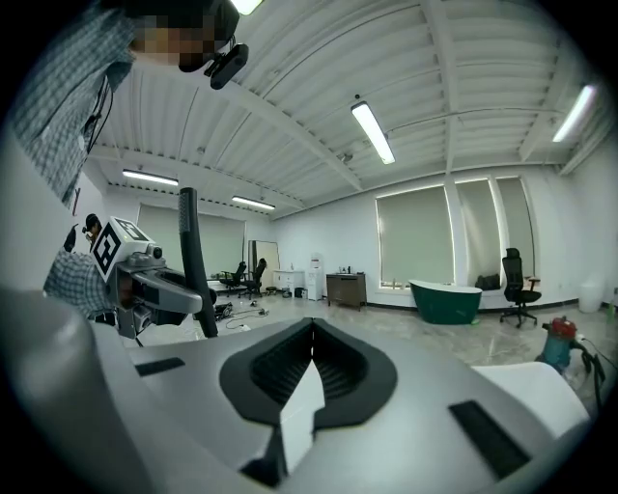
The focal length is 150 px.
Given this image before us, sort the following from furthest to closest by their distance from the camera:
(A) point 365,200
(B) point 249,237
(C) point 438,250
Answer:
1. (B) point 249,237
2. (A) point 365,200
3. (C) point 438,250

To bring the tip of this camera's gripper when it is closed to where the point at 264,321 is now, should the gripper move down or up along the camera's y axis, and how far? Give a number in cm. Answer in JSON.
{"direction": "down", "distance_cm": 136.3}

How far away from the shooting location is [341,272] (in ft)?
12.445

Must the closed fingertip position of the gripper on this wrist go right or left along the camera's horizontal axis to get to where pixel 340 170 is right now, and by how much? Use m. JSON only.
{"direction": "right", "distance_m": 0.551}

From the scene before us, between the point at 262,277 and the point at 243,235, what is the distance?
1.742m

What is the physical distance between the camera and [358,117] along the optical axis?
1.265 meters

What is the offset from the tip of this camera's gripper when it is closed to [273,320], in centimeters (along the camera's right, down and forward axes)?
(-70.7, 136.7, 234.6)

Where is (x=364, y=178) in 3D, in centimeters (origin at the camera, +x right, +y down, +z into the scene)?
(127.9, -160.5, 325.2)

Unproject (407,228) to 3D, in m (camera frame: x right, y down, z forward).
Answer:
(2.170, -0.372, 2.960)

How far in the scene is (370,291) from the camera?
327.1cm

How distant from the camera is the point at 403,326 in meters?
2.007

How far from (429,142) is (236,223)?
5908 millimetres

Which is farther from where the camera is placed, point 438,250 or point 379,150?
point 438,250

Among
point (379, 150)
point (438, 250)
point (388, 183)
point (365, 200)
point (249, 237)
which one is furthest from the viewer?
point (249, 237)

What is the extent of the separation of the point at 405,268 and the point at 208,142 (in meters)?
4.585

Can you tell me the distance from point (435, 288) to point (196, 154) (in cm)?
477.4

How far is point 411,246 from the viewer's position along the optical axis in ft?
9.425

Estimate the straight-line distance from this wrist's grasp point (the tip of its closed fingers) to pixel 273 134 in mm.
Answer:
2556

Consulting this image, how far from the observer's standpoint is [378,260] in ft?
10.729

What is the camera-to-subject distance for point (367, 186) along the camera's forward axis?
3.271m

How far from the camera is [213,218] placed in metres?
4.435

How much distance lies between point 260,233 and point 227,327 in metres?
3.961

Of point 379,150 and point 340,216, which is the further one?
point 340,216

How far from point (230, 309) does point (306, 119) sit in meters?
3.613

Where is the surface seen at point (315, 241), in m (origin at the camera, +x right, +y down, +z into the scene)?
(0.094, -0.084, 4.452)

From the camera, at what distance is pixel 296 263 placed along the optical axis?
4840mm

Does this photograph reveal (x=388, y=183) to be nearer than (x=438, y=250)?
No
